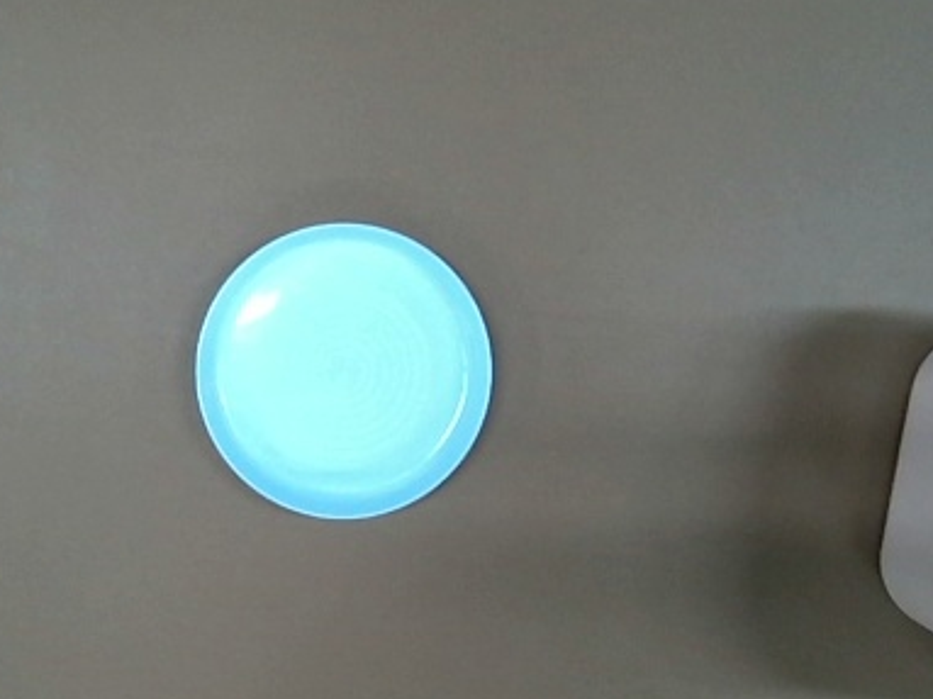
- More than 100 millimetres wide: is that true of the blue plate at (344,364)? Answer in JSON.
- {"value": true}
